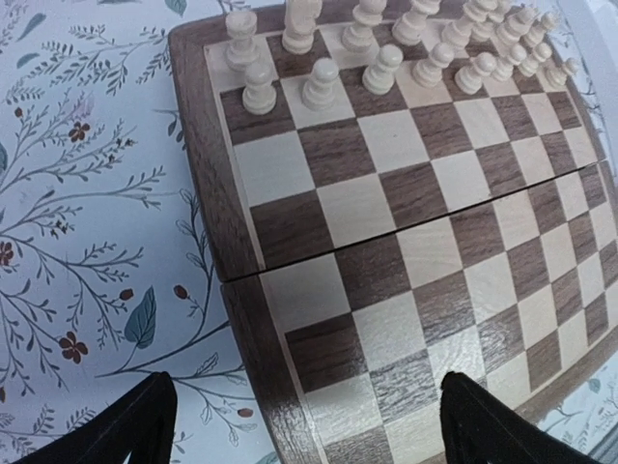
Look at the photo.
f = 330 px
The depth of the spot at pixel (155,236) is 160 millimetres.
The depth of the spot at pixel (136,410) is 70 millimetres.
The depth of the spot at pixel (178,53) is 150 millimetres.
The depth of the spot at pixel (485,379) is 145 millimetres.
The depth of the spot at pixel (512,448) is 52 millimetres.
